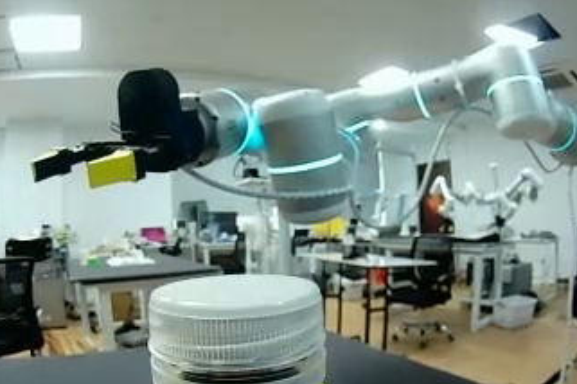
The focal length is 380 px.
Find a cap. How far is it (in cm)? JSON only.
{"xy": [236, 334], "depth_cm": 8.3}
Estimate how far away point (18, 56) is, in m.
2.15
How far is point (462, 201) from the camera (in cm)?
367.3
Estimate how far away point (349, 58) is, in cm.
271.9
